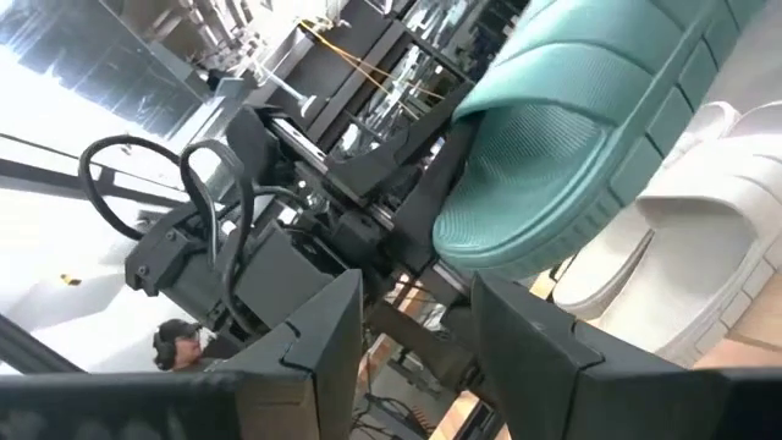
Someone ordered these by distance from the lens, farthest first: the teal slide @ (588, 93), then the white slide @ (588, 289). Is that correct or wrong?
wrong

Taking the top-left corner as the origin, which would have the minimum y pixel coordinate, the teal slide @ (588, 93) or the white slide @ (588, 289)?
the teal slide

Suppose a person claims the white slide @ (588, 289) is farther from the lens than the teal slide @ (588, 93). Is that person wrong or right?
right

